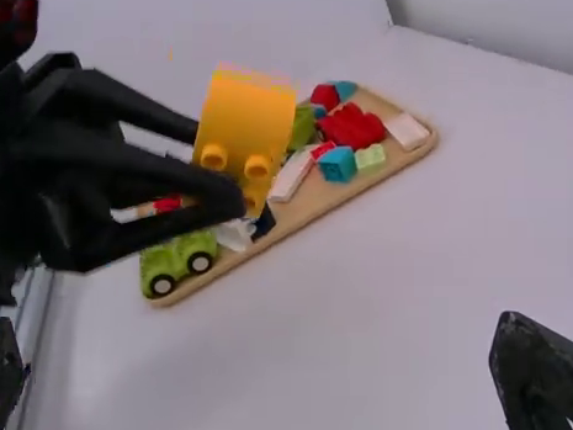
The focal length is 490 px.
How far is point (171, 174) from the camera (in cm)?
17.6
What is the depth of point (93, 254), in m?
0.194
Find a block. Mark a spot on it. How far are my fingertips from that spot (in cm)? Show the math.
Where the fingertips would meet: at (256, 341), depth ≈ 9.5 cm
Block: at (245, 127), depth ≈ 17.1 cm
Forward = object depth - fingertip depth = 17.1 - 9.5 = 7.6 cm
Right of the fingertips ≈ -0.3 cm
Down from the fingertips ≈ -4.8 cm
Distance = √(forward² + right² + down²) = √(7.6² + (-0.3)² + (-4.8)²) = 9.0 cm
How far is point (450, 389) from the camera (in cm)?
31.6
